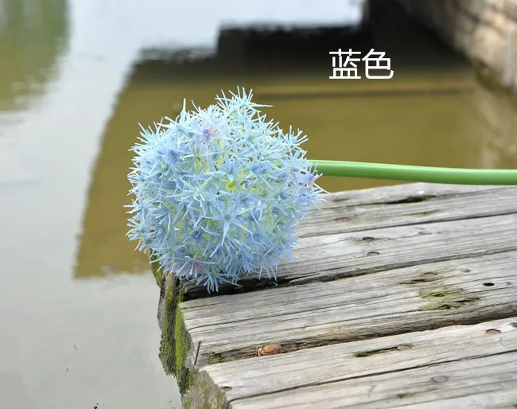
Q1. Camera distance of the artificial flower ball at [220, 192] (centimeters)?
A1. 56.5cm

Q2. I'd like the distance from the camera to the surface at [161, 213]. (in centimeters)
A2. 57.4cm

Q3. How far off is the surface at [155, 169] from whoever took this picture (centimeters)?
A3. 57.2cm

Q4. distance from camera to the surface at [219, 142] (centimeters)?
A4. 57.2cm

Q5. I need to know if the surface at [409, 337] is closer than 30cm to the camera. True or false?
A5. false

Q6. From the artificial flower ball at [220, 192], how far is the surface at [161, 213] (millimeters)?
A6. 34mm

